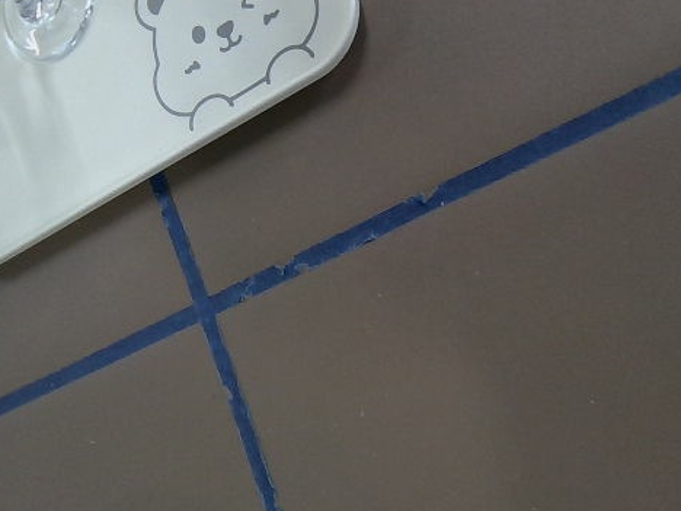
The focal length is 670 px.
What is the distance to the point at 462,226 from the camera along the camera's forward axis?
0.976ft

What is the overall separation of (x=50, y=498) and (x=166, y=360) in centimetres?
11.8

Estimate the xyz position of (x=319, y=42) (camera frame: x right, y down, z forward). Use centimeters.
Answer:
(-1.0, -10.2, 32.2)

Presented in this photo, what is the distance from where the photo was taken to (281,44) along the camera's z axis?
1.089ft

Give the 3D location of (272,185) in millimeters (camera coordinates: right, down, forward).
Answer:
(-34, -35, 338)

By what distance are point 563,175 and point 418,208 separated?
2.59 inches

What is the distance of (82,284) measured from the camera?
390 mm

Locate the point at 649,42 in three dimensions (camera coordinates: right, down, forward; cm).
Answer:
(12.5, -8.6, 26.4)

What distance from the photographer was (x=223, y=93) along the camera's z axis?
0.347 m

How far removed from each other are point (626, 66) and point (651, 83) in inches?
0.49

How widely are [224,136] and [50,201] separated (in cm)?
12.1

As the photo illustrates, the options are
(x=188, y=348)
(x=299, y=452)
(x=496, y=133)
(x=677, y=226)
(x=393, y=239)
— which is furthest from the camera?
(x=188, y=348)

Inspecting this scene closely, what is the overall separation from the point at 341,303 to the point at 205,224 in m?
0.086

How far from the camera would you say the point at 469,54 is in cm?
29.6

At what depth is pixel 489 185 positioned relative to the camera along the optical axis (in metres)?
0.292

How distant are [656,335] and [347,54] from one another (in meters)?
0.187

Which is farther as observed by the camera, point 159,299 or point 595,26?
point 159,299

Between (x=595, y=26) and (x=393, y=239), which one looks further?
(x=393, y=239)

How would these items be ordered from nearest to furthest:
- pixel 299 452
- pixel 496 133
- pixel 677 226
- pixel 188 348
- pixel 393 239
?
pixel 677 226
pixel 496 133
pixel 393 239
pixel 299 452
pixel 188 348

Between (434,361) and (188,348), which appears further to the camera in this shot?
(188,348)

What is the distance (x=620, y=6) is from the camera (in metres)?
0.269

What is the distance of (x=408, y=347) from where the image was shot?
12.15 inches

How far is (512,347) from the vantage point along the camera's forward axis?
11.36 inches
